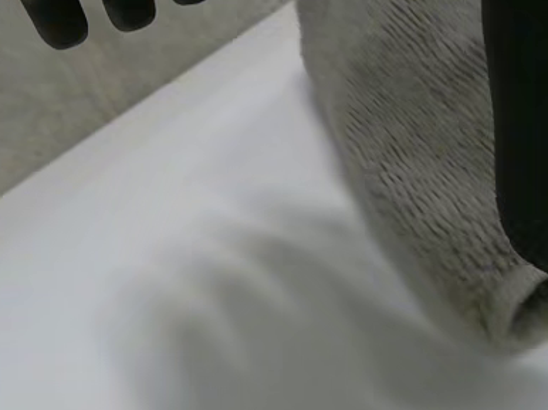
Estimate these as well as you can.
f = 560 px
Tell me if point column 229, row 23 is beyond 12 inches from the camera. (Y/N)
Y
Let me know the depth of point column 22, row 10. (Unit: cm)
55 centimetres
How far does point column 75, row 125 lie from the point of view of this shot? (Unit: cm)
60 centimetres
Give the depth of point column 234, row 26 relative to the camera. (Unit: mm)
672 millimetres
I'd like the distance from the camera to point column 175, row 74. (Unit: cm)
64 centimetres
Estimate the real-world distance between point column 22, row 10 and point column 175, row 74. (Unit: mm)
174 millimetres
